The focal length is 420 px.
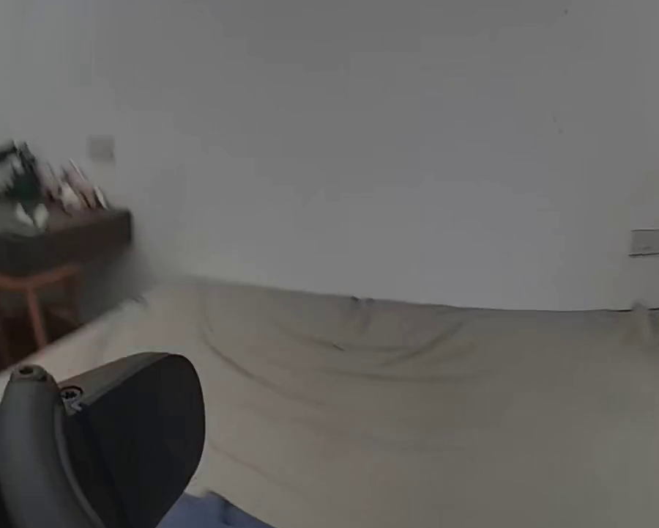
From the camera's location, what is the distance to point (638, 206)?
1099mm

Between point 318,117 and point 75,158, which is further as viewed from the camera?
point 75,158

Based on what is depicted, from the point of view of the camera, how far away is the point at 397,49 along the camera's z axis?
118.9cm

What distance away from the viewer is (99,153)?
5.400 ft

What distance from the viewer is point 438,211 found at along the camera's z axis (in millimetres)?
1301

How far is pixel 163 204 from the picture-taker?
1.600 metres

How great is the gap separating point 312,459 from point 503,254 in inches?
35.36

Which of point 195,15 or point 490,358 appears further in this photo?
point 195,15

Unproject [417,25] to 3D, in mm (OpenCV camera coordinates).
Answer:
(253, -752, 1148)

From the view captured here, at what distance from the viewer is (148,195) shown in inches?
63.49

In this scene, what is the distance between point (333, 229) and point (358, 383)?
59.7cm

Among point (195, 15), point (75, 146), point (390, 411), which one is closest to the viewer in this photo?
point (390, 411)

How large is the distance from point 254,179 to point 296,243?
0.876 ft

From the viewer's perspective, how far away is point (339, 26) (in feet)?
4.005

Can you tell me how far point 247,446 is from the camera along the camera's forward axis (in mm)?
769

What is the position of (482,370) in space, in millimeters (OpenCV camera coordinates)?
(365, 282, 994)

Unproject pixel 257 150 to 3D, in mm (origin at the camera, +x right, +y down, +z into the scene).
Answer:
(-261, -379, 1419)

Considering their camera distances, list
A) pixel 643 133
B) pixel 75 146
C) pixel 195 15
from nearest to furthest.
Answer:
pixel 643 133 < pixel 195 15 < pixel 75 146

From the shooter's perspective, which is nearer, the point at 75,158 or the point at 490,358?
the point at 490,358

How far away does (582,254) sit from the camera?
3.960 feet

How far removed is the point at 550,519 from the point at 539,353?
0.578m

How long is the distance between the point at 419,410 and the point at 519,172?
0.796 meters

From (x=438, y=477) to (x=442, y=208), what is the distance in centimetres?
85.7
